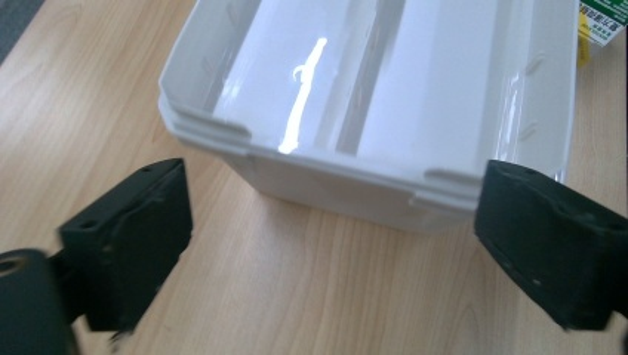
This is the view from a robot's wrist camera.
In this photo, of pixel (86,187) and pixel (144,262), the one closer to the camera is pixel (144,262).
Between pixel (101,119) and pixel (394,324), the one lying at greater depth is pixel (101,119).
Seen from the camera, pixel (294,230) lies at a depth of 25.7 cm.
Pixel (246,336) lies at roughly 23.4 cm from the camera.
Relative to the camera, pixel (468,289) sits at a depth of 23.1 cm.
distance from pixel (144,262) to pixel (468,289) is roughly 22.8 cm
